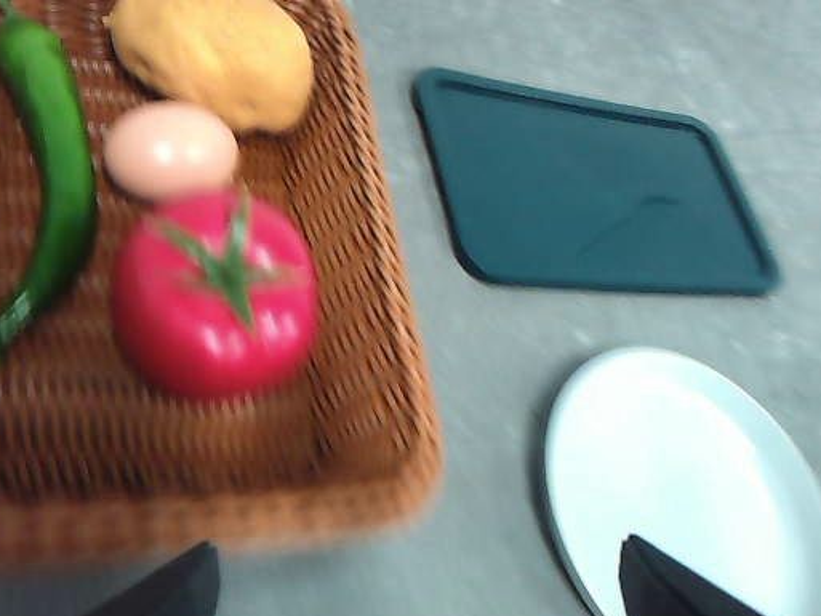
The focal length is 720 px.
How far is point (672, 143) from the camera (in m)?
0.571
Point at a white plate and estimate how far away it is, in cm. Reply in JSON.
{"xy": [663, 455], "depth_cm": 41.7}
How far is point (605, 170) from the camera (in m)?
0.520
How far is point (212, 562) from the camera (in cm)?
12.0
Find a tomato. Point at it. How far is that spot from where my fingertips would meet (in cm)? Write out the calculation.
Where the fingertips would meet: pixel (427, 559), depth ≈ 12.3 cm
Tomato: pixel (215, 320), depth ≈ 26.7 cm
Forward = object depth - fingertip depth = 26.7 - 12.3 = 14.4 cm
Right of the fingertips ≈ -7.7 cm
Down from the fingertips ≈ -5.3 cm
Straight-line distance = sqrt(forward^2 + right^2 + down^2) = sqrt(14.4^2 + (-7.7)^2 + (-5.3)^2) = 17.2 cm
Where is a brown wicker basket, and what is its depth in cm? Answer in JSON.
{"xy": [45, 460], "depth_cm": 28.3}
